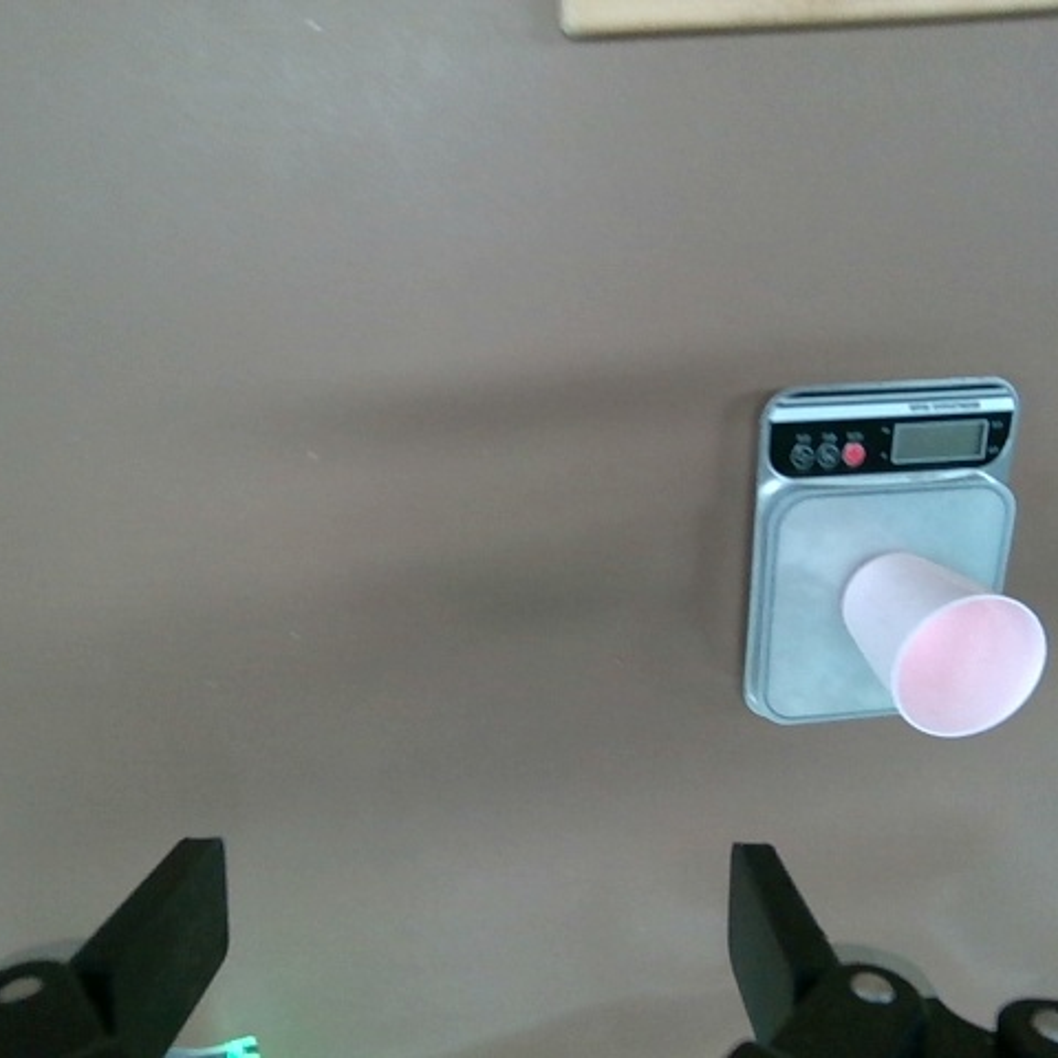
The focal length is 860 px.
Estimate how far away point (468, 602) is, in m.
0.493
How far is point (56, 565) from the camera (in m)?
0.458
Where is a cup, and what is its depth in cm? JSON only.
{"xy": [957, 651], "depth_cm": 41.0}
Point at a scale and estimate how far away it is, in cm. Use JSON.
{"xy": [878, 468], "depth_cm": 47.0}
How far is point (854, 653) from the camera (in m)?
0.494
